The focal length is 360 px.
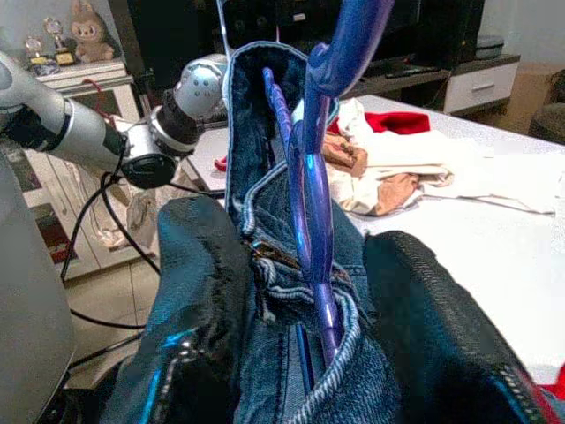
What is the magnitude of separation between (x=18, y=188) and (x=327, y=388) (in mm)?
356

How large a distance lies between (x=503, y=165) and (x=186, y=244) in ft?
2.575

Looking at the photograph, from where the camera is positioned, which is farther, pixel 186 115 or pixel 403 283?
pixel 186 115

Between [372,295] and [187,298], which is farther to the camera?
[372,295]

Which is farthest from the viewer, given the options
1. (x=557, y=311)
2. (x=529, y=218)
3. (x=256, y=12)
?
(x=529, y=218)

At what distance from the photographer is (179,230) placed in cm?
8.0

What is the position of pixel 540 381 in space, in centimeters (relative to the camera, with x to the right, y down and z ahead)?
(24.1, 16.2, 32.9)

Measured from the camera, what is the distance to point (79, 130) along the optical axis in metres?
0.378

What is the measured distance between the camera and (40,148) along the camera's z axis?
36.6cm

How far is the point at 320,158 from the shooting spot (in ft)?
0.308

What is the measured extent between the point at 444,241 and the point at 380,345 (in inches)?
19.65

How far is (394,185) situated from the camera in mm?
625

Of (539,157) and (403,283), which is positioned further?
(539,157)

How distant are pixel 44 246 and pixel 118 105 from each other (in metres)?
1.030

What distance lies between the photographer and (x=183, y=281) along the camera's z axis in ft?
0.216

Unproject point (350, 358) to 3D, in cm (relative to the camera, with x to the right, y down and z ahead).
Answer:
(1.4, 3.0, 7.0)

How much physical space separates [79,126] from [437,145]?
0.598 metres

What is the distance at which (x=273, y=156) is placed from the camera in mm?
186

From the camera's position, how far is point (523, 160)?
0.723 m

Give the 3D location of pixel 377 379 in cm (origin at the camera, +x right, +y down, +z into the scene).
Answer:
(1.9, 3.4, 7.0)

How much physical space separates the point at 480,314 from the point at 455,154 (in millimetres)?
726

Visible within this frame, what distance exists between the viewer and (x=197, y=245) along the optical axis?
0.244ft

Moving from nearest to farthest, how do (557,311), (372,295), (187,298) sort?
(187,298)
(372,295)
(557,311)
